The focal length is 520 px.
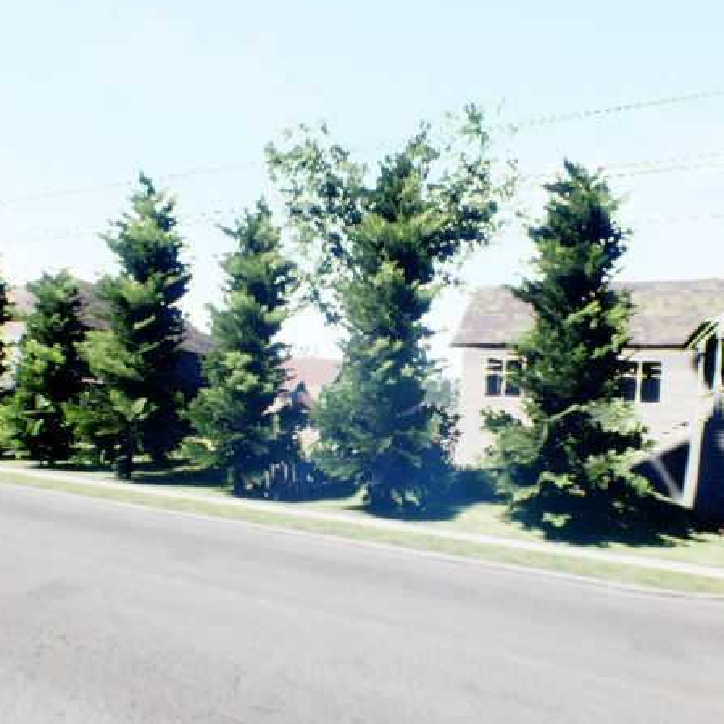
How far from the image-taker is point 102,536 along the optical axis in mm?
10852

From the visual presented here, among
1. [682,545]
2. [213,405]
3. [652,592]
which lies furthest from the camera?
[213,405]

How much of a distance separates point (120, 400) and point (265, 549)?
11424 mm

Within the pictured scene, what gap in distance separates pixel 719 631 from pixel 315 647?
247 inches

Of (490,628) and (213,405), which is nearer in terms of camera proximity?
(490,628)

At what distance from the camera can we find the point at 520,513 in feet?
50.4

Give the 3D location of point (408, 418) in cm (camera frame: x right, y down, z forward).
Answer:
(161, 202, 1747)

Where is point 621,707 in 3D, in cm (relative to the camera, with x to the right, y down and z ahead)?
(268, 356, 487)

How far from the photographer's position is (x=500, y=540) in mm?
12853

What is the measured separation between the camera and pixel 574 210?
14.7 meters

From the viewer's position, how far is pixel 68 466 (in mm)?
24148

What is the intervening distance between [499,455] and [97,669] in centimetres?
1194

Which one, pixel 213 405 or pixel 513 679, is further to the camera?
pixel 213 405

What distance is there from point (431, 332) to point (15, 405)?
18511mm

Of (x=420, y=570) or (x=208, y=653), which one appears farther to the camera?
(x=420, y=570)

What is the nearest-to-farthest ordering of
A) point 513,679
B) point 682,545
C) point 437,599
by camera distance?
1. point 513,679
2. point 437,599
3. point 682,545

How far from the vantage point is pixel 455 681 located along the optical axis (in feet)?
17.0

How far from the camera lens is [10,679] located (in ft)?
15.4

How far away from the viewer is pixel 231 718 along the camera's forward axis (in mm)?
4260

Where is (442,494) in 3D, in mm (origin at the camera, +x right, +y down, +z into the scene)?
(2861, 4755, 17745)

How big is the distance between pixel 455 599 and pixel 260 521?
6.65 m

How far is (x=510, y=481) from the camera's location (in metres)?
14.0

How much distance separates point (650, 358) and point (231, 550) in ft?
66.6
